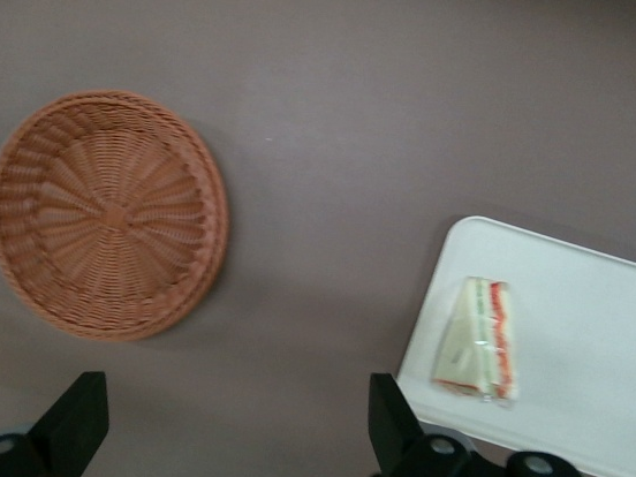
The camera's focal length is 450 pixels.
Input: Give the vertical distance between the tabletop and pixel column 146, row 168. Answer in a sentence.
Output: Pixel column 146, row 168 is 1.5 cm above the tabletop.
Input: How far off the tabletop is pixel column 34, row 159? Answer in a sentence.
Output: Pixel column 34, row 159 is 3.1 cm above the tabletop.
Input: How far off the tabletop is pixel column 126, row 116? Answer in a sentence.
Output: Relative to the tabletop, the height of pixel column 126, row 116 is 3.6 cm.
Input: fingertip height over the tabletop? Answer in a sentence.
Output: The tool tip's height over the tabletop is 40.0 cm.
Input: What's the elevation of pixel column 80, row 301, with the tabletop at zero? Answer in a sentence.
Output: Pixel column 80, row 301 is 2.7 cm above the tabletop.
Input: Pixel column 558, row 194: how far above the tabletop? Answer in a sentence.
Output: Pixel column 558, row 194 is 0.0 cm above the tabletop.
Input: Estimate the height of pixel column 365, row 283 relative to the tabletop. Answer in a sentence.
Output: Relative to the tabletop, the height of pixel column 365, row 283 is 0.0 cm.
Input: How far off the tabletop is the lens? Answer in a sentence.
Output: The lens's height over the tabletop is 55.6 cm.
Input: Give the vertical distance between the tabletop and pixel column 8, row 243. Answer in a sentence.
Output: Measured up from the tabletop, pixel column 8, row 243 is at 4.4 cm.
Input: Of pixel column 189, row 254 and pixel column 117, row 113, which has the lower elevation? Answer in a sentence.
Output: The one that's lower is pixel column 189, row 254.
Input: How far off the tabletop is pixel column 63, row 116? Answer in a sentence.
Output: Pixel column 63, row 116 is 4.5 cm above the tabletop.
